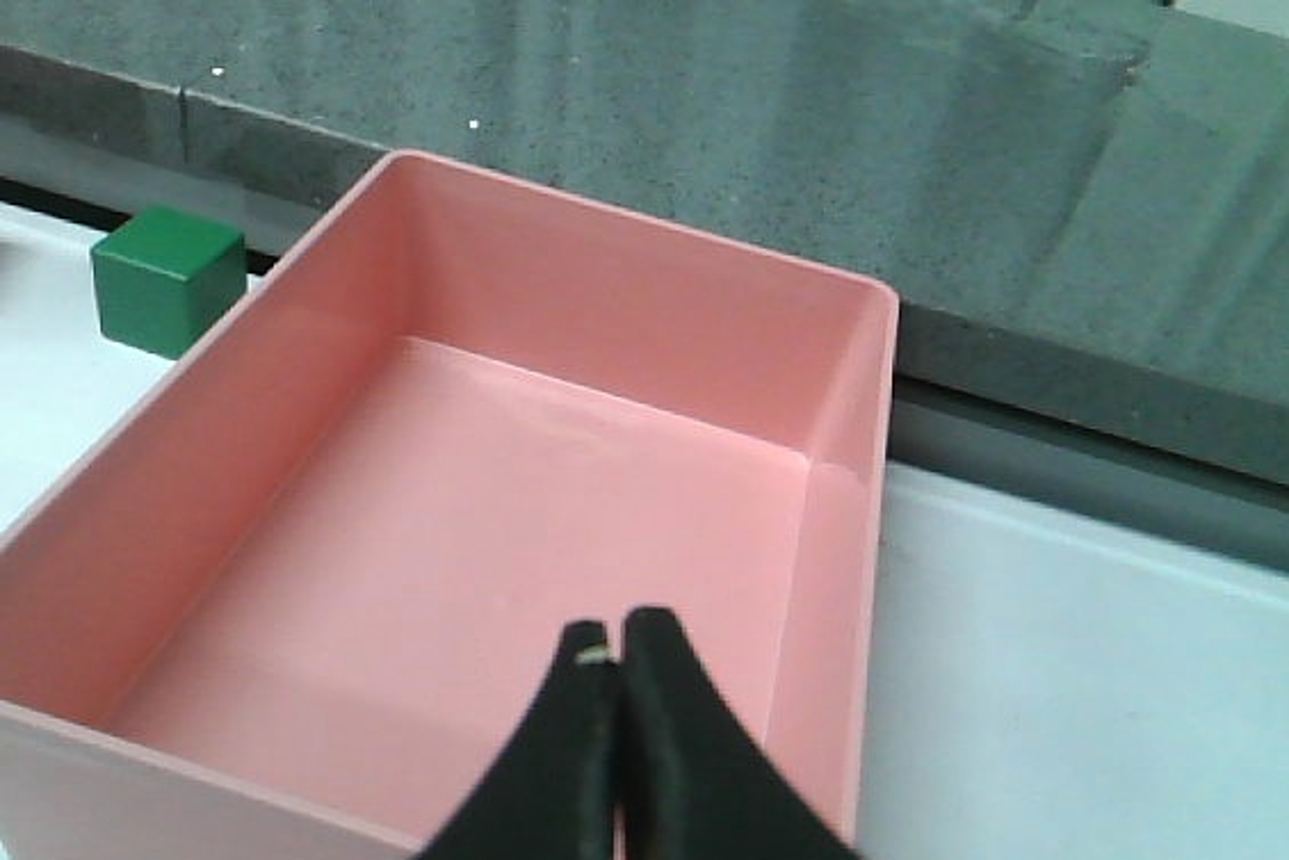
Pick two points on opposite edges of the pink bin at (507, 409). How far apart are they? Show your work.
Actual size ≈ 24.8 cm
Edges: (13, 527), (870, 597)
Size in the image = √((870 − 13)² + (597 − 527)²) = 860 px
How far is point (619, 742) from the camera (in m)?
0.090
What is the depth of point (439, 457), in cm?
50.2
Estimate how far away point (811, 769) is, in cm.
33.6
